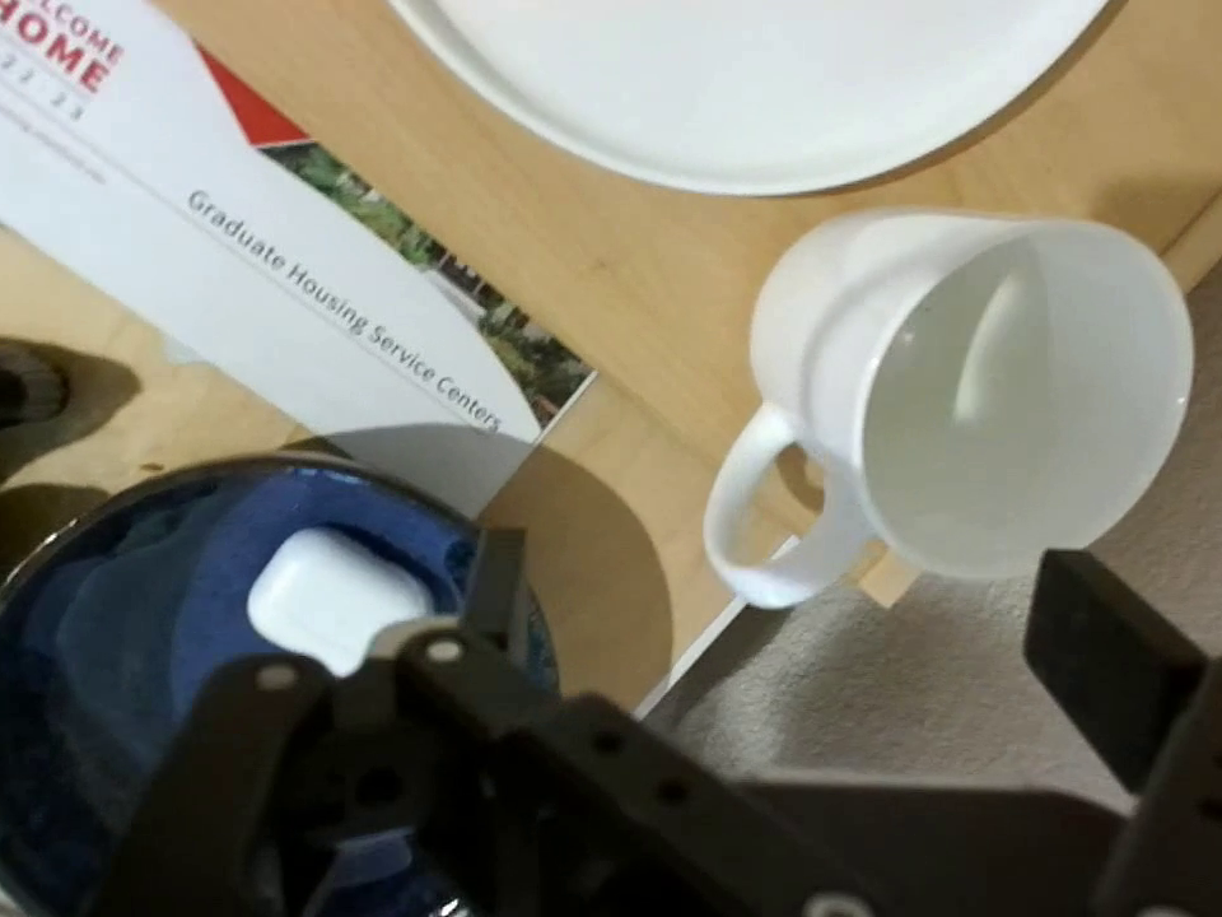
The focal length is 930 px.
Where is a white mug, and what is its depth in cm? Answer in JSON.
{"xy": [973, 339], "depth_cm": 30.1}
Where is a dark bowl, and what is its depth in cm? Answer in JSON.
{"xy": [119, 606], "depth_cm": 32.0}
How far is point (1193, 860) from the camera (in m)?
0.076
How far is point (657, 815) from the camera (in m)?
0.081
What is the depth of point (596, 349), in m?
0.311
